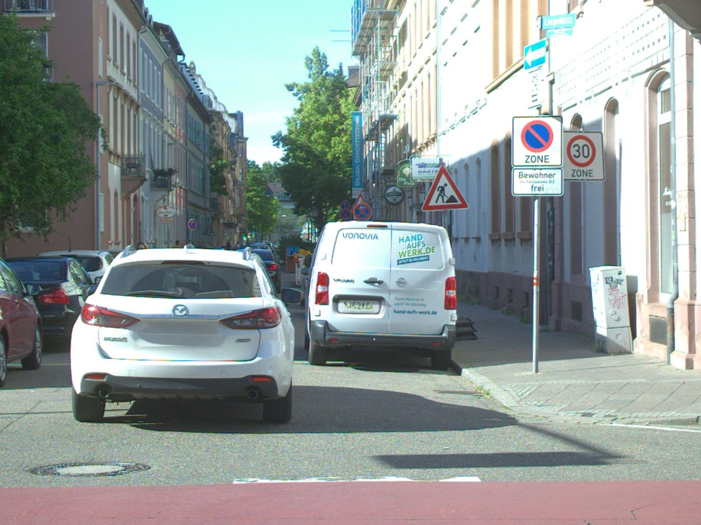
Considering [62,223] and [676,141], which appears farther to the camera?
[62,223]

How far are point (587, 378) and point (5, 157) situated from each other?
1555 cm

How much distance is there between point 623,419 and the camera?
13956 millimetres

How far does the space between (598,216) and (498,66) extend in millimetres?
13166

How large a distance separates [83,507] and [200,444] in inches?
121

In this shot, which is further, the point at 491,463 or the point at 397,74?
the point at 397,74

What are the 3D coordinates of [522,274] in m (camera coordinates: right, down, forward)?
(3.56, 0.25, 32.65)

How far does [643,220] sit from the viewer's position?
21.1 metres

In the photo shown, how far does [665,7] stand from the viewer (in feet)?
55.2

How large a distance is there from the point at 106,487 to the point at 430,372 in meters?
10.5

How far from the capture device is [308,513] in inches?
330

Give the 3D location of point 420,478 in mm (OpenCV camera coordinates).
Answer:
(434, 1328, 9761)

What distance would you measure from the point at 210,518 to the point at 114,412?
5.13 m

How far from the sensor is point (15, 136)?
1167 inches

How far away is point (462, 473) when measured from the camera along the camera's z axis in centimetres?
1001

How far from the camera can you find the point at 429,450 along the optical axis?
11.3 meters

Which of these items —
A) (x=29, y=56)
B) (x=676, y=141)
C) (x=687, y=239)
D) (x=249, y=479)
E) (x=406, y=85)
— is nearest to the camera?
(x=249, y=479)

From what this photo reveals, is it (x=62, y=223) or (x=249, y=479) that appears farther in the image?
(x=62, y=223)

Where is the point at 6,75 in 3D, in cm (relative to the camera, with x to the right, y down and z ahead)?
(-639, -346, 2923)

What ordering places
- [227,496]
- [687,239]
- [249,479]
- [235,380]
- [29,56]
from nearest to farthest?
[227,496]
[249,479]
[235,380]
[687,239]
[29,56]

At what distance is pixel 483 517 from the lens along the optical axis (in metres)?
8.22

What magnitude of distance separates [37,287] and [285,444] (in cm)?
825

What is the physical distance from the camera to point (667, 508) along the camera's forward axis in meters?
8.53
